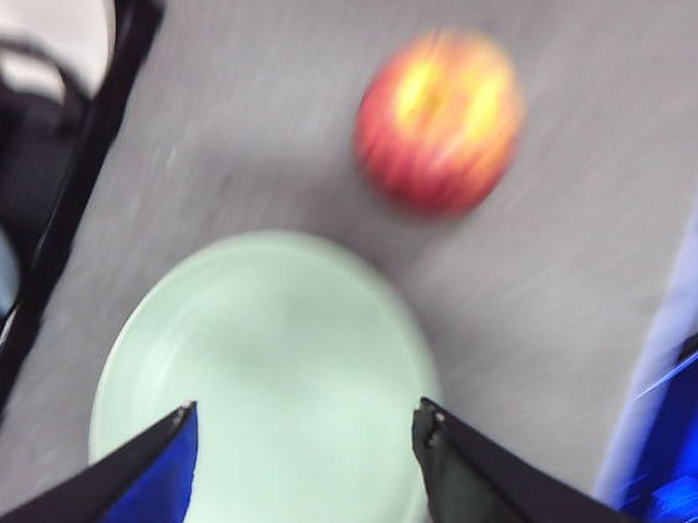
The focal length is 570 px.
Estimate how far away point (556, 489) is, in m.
0.09
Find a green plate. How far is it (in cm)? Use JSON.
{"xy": [300, 356], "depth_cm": 32.1}
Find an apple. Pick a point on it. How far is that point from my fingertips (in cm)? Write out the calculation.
Where the fingertips would meet: at (307, 418), depth ~ 13.3 cm
Apple: at (440, 116), depth ~ 23.6 cm
Forward = object depth - fingertip depth = 23.6 - 13.3 = 10.3 cm
Right of the fingertips ~ 5.5 cm
Down from the fingertips ~ -10.4 cm
Straight-line distance = sqrt(forward**2 + right**2 + down**2) = sqrt(10.3**2 + 5.5**2 + (-10.4)**2) = 15.6 cm
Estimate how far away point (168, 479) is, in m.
0.11
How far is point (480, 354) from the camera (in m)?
0.28
